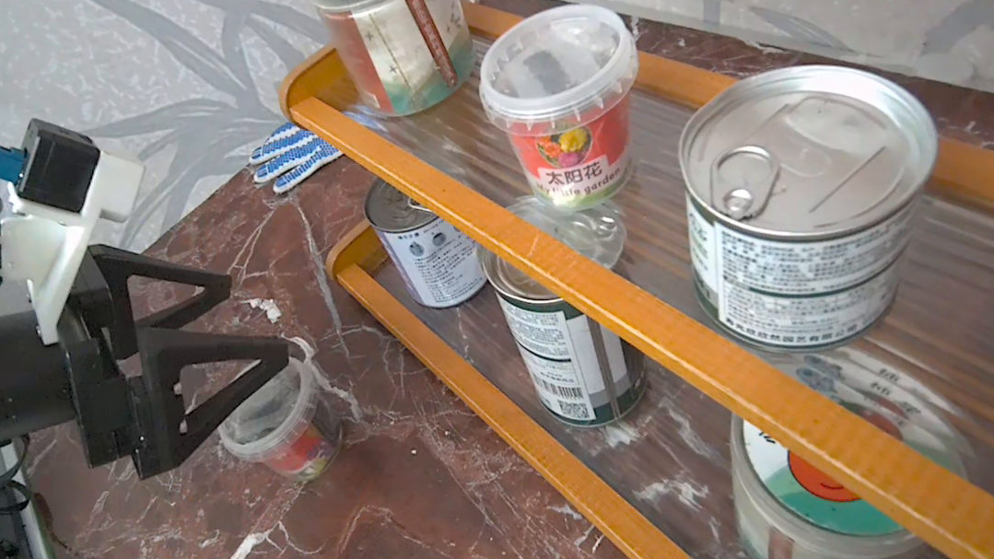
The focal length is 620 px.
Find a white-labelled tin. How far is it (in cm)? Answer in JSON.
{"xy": [812, 147], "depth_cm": 20.7}
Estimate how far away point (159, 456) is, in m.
0.304
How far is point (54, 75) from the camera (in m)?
0.641
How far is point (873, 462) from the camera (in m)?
0.195
